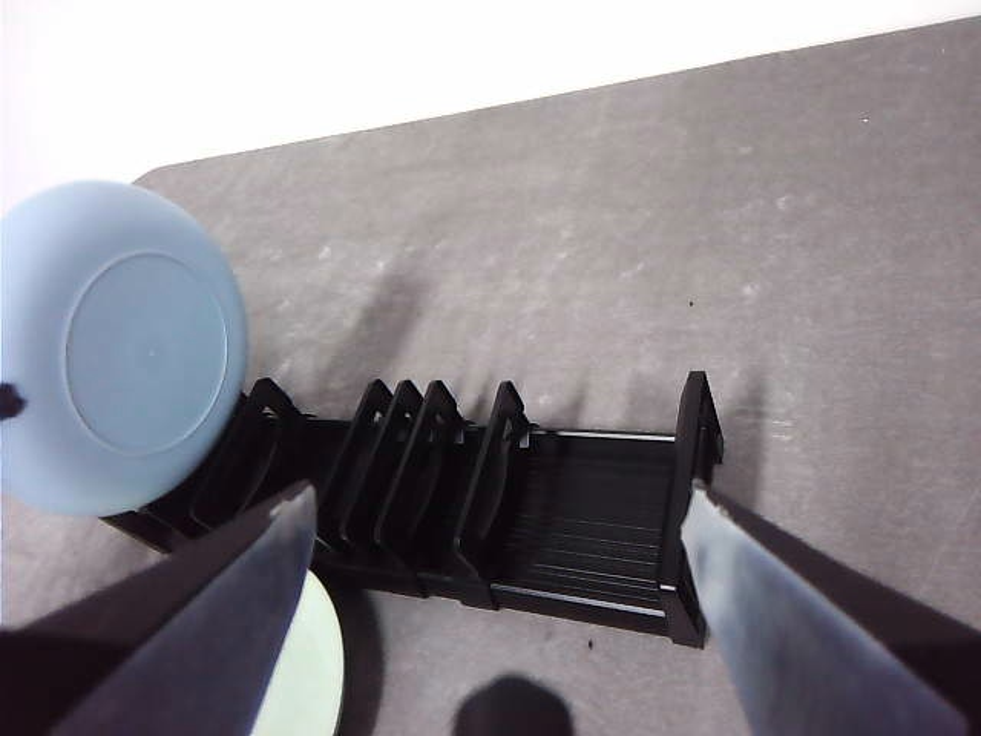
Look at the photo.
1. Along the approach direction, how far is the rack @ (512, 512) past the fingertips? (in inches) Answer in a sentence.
Measured along the approach axis, the fingertips are short of the rack @ (512, 512) by 9.8 in.
